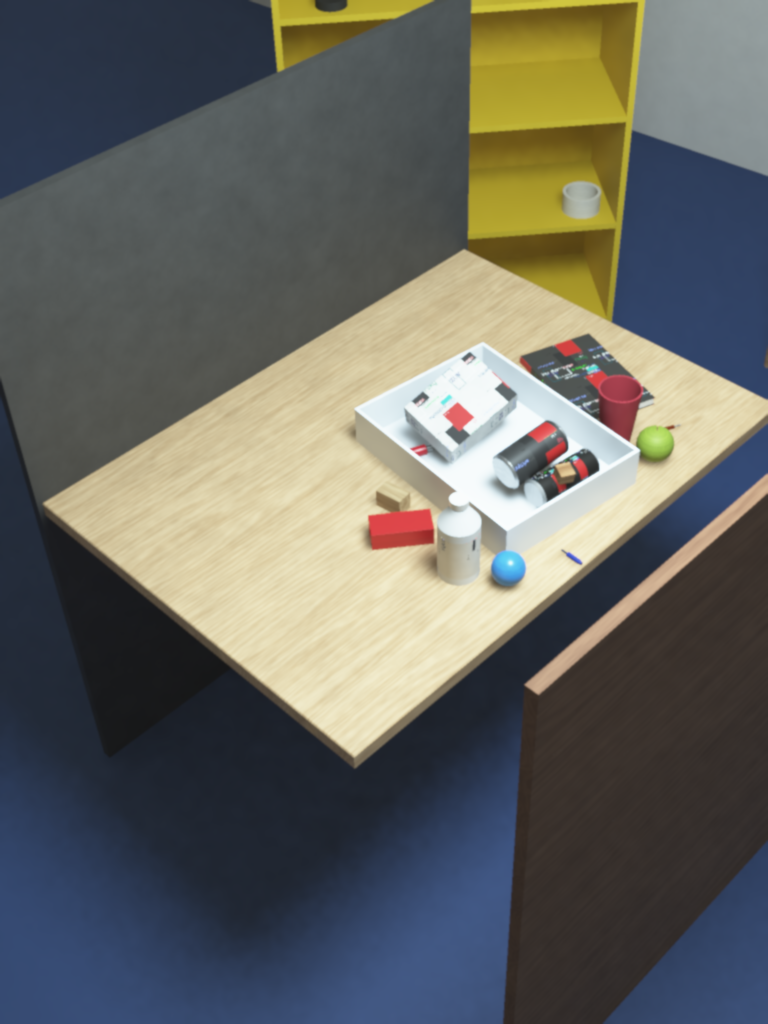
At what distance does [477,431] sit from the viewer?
2.334 metres

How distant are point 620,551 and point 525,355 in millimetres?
815

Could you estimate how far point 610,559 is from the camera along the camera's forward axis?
10.497 ft

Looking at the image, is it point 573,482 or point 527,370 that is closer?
point 573,482

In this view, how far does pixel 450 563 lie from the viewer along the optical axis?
6.979ft

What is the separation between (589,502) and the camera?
225.7 centimetres

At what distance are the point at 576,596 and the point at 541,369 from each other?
2.491ft

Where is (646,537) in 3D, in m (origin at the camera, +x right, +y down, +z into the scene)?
(0.633, 0.061, 3.249)

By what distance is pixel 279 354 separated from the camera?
2.596m

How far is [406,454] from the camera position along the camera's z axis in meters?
2.295

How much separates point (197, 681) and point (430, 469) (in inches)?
36.87

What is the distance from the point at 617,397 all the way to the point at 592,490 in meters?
0.226

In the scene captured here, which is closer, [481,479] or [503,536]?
[503,536]

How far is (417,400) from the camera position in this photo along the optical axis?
2355mm

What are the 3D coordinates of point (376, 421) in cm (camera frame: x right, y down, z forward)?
(-1.3, -16.3, 242.1)

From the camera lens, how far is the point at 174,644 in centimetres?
279.9

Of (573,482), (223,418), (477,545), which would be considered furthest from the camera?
(223,418)

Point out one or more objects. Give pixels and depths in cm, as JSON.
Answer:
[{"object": "can", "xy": [549, 485], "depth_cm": 224.9}, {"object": "box", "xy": [460, 407], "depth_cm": 234.3}]
